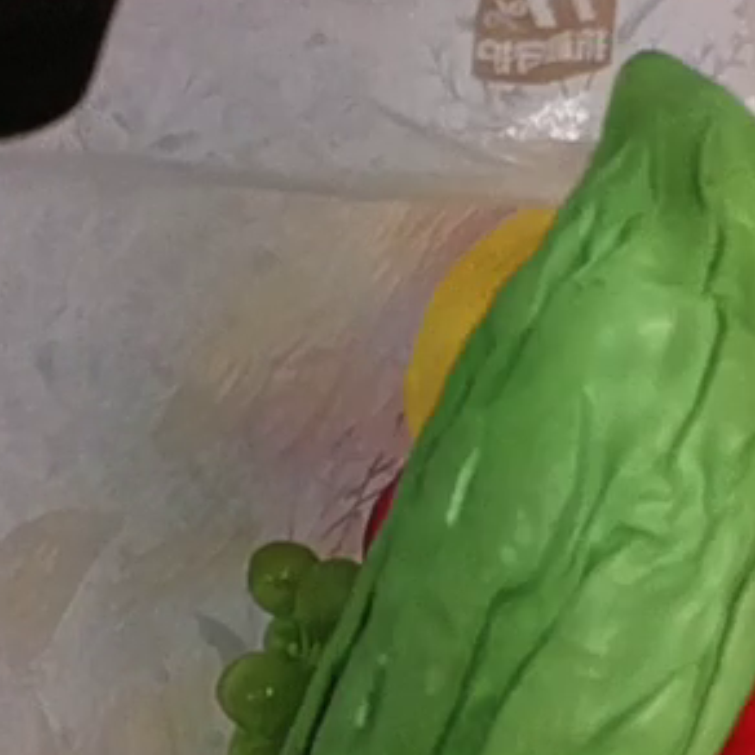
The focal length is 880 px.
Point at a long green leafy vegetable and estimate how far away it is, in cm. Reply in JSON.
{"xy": [575, 588], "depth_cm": 7.5}
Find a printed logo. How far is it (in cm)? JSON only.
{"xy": [549, 1], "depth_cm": 34.3}
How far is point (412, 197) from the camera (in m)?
0.342
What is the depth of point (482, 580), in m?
0.076
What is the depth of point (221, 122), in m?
0.415
